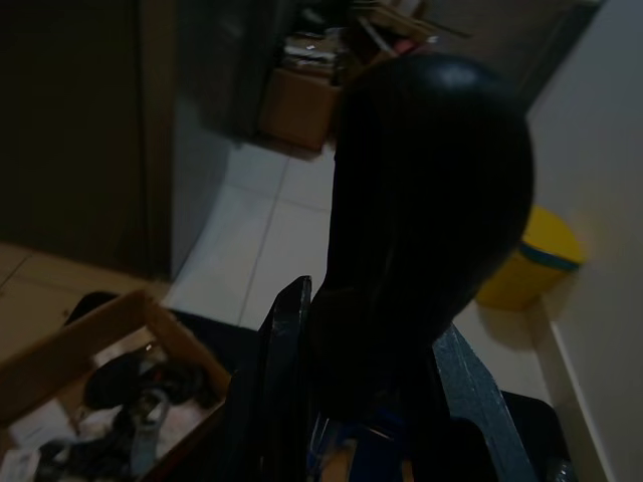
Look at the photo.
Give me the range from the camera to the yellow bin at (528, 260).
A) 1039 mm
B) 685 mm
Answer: A
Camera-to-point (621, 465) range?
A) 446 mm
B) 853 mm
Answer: B
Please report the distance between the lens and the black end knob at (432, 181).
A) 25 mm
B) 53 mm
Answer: B
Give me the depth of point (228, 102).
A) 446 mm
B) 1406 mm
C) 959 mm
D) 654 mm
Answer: C
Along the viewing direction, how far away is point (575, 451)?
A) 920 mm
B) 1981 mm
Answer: A
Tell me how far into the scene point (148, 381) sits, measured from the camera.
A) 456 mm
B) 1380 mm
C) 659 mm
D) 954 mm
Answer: C
